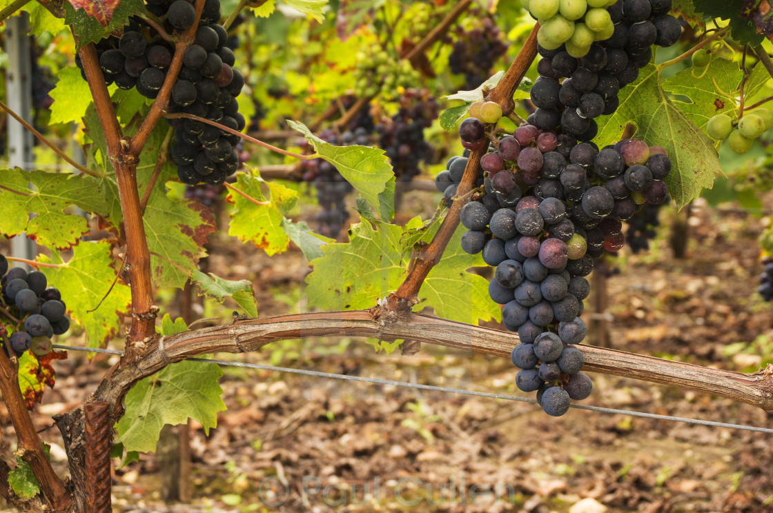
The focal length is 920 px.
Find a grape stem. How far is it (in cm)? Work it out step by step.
Position in the image: (464, 187)
Edges: (399, 310), (539, 25)
Apparent span = √((539 - 399)² + (310 - 25)²) = 318 px
True span ≈ 15.5 cm
Distance from the camera = focal length · true span / apparent span = 920 · 15.5 / 318 = 44.8 cm
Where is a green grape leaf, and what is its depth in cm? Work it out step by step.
Position in the image: (386, 273)
Edges: (310, 262), (487, 287)
Apparent span = √((487 - 310)² + (287 - 262)²) = 179 px
True span ≈ 9.8 cm
Distance from the camera = focal length · true span / apparent span = 920 · 9.8 / 179 = 50.4 cm
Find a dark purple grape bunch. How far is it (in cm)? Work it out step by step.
Position in the image: (549, 234)
Edges: (549, 132), (549, 412)
Apparent span = 412 - 132 = 280 px
True span ≈ 12.6 cm
Distance from the camera = focal length · true span / apparent span = 920 · 12.6 / 280 = 41.4 cm
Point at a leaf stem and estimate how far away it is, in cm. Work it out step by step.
Position in the image: (241, 135)
Edges: (168, 114), (319, 157)
Apparent span = √((319 - 168)² + (157 - 114)²) = 157 px
True span ≈ 8.0 cm
Distance from the camera = focal length · true span / apparent span = 920 · 8.0 / 157 = 46.9 cm
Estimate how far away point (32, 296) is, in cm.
48.3
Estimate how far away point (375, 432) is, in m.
0.96
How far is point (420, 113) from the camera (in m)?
0.86
